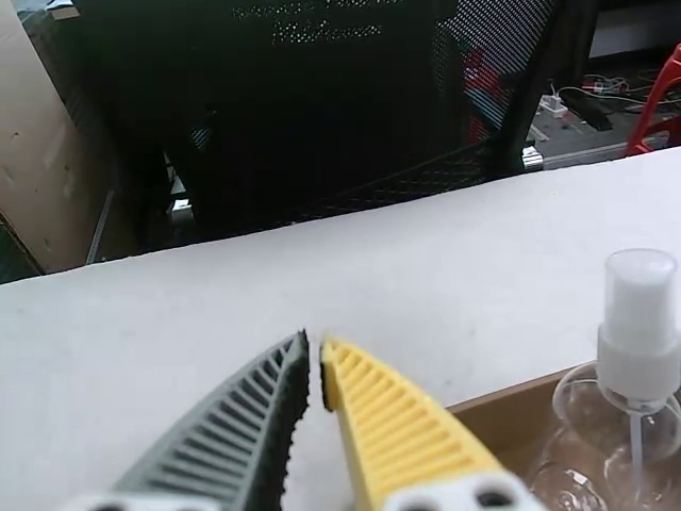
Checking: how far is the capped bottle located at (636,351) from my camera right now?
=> 6.0 inches
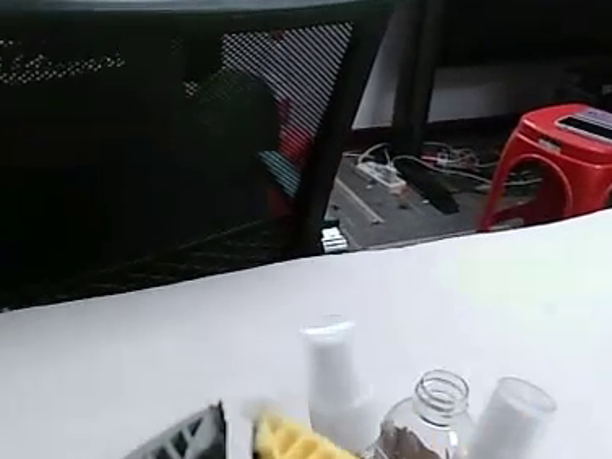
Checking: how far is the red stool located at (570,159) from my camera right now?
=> 67.5 inches
